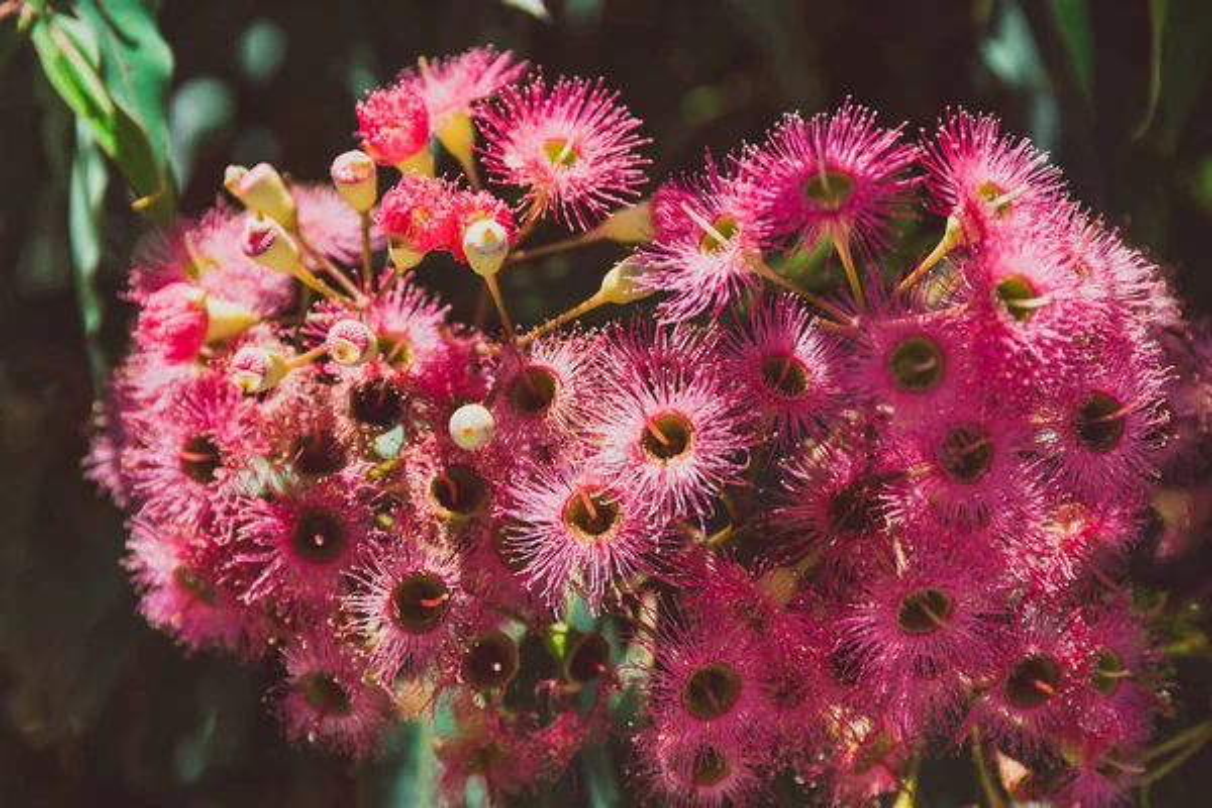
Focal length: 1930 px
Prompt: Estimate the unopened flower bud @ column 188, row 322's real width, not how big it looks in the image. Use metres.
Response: 0.016 m.

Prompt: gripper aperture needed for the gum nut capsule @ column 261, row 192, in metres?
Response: 0.010 m.

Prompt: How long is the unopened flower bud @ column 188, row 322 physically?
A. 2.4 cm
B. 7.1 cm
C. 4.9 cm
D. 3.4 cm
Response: A. 2.4 cm

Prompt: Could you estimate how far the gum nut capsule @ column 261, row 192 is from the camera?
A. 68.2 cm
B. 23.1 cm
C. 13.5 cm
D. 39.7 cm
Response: D. 39.7 cm

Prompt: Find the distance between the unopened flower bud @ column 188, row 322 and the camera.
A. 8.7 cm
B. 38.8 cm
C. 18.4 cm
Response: B. 38.8 cm

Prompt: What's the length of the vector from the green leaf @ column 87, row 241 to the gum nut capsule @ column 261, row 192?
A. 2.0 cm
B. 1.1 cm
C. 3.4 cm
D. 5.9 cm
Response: D. 5.9 cm

